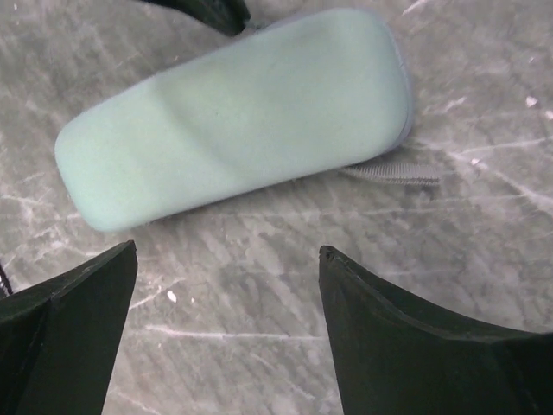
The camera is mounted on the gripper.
Prompt: From end to end, how long is the mint-green case? Measure in inches. No need to be exact. Just the number.
Response: 7

Prompt: How about the mint-green case, does it exceed 5 in across?
Response: No.

Prompt: Estimate how far from the lens the mint-green case is. Measure in inches. No need to be exact. Just the number.
Response: 6

